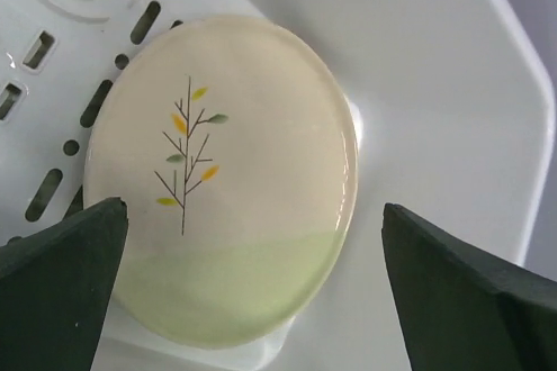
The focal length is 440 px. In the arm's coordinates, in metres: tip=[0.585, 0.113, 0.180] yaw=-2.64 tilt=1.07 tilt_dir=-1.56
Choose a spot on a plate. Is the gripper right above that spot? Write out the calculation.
Plate: at (224, 136)
Where the gripper would land: (113, 190)
Offset right in the picture ≈ 0.071 m
Offset up in the picture ≈ 0.034 m
Picture right, in the arm's axes = (cos(yaw), sin(yaw)) = (cos(-2.64), sin(-2.64)) = (-0.877, -0.481)
Picture up, in the arm's axes = (-sin(yaw), cos(yaw)) = (0.481, -0.877)
Move = offset right × picture right + offset up × picture up = 0.071 × (-0.877, -0.481) + 0.034 × (0.481, -0.877) = (-0.046, -0.064) m
Goal = tip + move = (0.585, 0.113) + (-0.046, -0.064) = (0.539, 0.049) m
Length of the move = √((-0.046)² + (-0.064)²) = 0.079 m
Lined up (within 0.02 m)? 0.079 ≥ 0.02, so no
